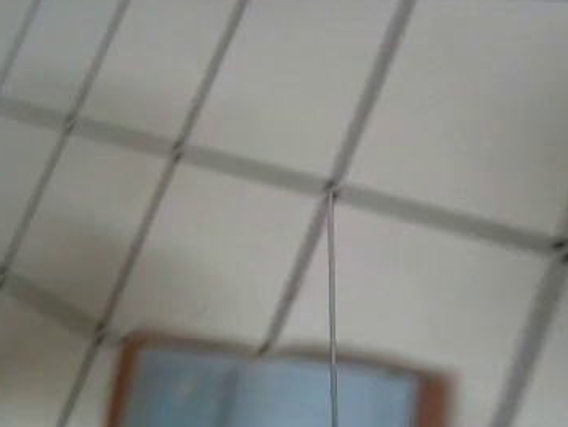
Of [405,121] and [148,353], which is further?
[148,353]

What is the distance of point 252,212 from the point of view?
29.1 centimetres

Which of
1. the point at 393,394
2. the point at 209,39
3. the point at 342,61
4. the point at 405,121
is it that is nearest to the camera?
the point at 393,394

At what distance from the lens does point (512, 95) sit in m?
0.238

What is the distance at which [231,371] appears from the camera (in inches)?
10.12

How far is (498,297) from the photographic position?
0.705 ft

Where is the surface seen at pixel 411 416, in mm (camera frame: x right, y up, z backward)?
(45, -71, -217)

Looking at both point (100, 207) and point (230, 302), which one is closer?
point (230, 302)

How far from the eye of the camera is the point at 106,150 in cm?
36.6

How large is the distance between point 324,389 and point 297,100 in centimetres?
13.4

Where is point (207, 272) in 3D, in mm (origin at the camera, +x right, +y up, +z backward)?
(-35, -27, -293)

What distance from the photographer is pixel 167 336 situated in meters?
0.294

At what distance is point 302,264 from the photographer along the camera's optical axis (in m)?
0.266

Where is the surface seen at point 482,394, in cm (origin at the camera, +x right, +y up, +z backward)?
(6.7, -6.1, -20.7)

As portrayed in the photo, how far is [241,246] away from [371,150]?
7.3 cm

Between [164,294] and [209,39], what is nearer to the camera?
[164,294]

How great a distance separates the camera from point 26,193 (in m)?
0.396

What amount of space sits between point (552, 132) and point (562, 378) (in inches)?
3.44

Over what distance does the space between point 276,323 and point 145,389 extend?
0.068 m

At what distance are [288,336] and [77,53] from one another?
25.4 cm

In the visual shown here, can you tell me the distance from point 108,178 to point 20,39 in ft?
0.562

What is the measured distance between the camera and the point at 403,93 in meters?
0.266

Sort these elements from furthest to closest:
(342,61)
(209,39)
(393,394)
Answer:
(209,39)
(342,61)
(393,394)
